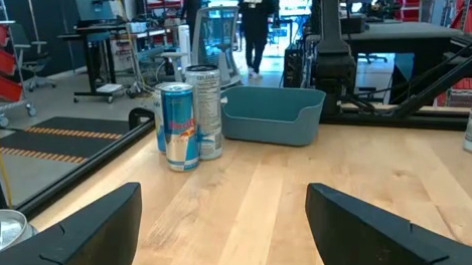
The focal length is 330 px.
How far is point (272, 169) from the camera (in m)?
0.558
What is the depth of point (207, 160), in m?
0.607
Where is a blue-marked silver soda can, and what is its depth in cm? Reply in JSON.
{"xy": [201, 75], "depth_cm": 55.2}
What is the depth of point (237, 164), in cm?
58.6
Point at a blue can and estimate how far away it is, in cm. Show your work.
Pixel: (176, 91)
Edge pixels: (175, 83), (184, 169)
Size in pixels = sqrt((184 - 175)^2 + (169 - 83)^2) = 86 px
Actual size: about 14.9 cm
Distance from the camera = focal length * actual size / size in pixels = 330 * 14.9 / 86 = 57.2 cm
